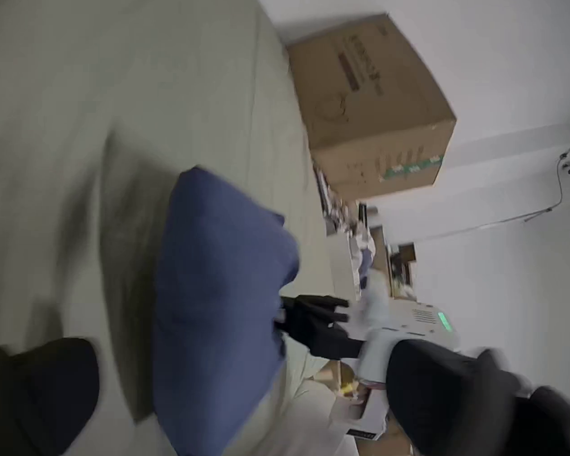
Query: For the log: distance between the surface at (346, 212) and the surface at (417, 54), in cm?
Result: ~76.5 cm
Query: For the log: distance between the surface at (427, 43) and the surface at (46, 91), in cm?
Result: ~147.5 cm
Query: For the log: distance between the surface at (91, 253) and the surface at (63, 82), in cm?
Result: ~9.4 cm
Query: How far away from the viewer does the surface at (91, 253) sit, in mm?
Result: ~98 mm
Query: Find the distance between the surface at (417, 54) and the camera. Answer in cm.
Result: ~72.1 cm
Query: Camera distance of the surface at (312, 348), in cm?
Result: ~23.7 cm
